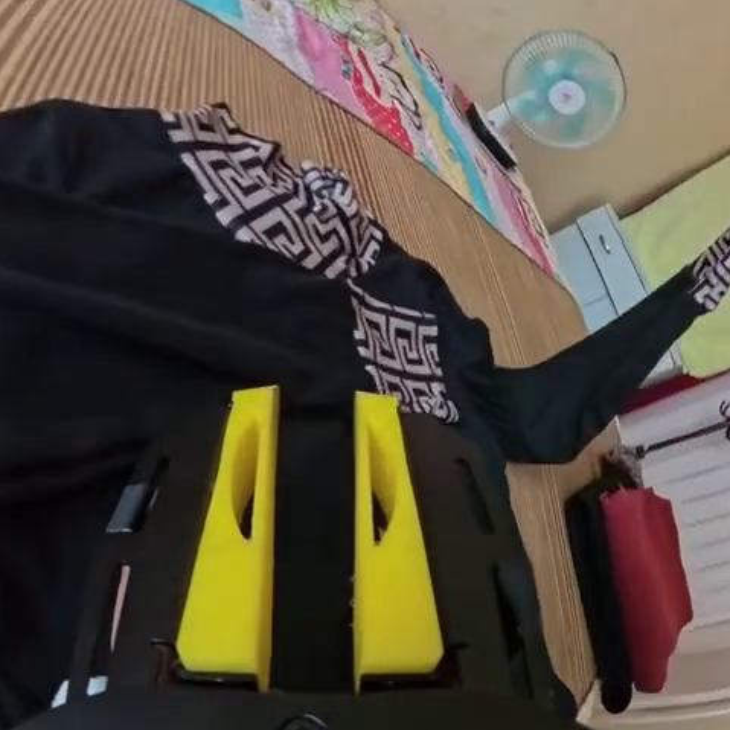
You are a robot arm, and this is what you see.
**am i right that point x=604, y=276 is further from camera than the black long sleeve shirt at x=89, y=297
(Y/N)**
Y.

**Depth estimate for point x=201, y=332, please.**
Around 8.8 inches.

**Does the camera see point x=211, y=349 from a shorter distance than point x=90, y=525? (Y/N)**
N.

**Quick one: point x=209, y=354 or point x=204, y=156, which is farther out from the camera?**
Point x=204, y=156.

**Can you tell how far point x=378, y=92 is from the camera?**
Around 29.0 inches.

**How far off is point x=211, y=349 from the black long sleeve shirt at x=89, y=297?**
Around 2.8 inches.

